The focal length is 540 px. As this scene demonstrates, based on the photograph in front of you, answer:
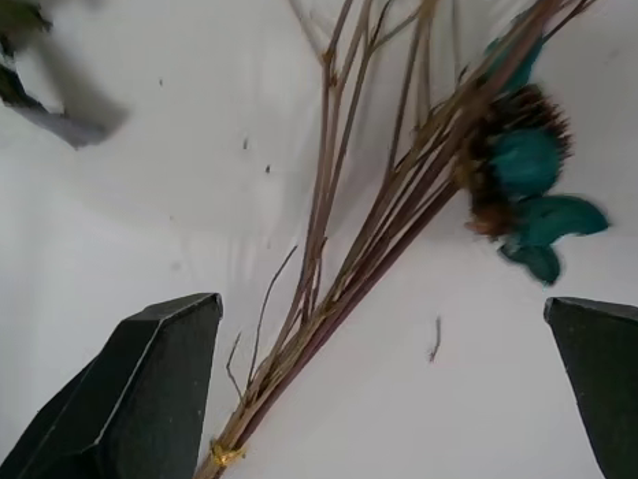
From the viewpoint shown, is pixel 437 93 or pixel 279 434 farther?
pixel 279 434

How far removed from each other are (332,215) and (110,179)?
0.209 ft

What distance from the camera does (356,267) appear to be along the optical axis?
15.3 cm

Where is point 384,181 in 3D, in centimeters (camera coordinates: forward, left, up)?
(14.3, -1.7, 1.5)

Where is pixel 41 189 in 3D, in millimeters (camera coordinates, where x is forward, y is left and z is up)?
(159, 80, 14)

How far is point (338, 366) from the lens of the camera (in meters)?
0.165

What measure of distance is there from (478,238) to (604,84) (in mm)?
47

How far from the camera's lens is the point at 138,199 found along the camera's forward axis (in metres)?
0.156

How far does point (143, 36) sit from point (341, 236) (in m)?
0.073

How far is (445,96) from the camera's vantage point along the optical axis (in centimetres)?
13.2

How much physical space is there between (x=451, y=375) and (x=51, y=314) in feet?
0.415

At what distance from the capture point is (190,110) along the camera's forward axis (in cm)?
14.6

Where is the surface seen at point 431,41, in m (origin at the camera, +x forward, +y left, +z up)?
(0.130, -0.027, 0.047)

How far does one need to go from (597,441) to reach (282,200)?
96mm

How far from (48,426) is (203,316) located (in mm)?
38

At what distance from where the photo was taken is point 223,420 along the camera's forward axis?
0.585ft

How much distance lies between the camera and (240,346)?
168mm

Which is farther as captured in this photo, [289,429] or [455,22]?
[289,429]

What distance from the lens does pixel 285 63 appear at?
0.138 meters

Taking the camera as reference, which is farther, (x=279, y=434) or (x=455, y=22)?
(x=279, y=434)

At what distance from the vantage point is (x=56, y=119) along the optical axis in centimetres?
15.1
